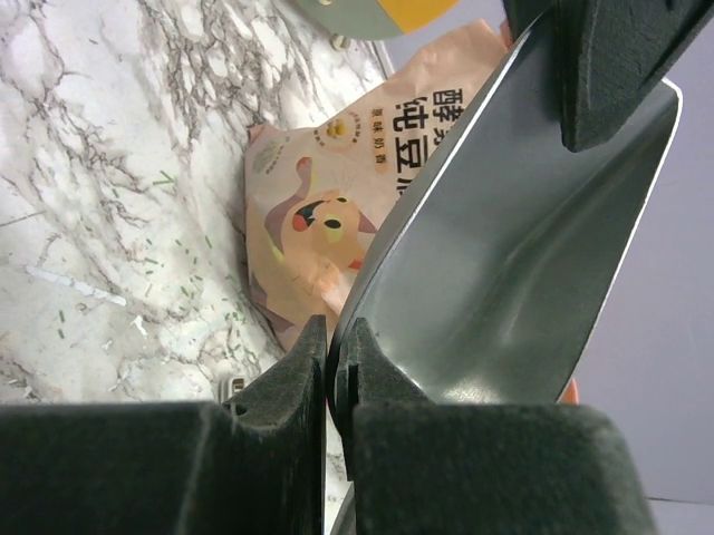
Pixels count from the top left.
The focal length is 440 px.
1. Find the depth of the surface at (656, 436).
28.4 in
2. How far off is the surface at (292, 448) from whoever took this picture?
1.9 in
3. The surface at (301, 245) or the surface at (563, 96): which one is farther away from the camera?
The surface at (301, 245)
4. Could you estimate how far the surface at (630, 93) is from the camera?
4.3 in
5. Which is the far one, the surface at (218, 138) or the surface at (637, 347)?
The surface at (637, 347)
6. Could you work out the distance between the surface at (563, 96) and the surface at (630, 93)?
0.6 in
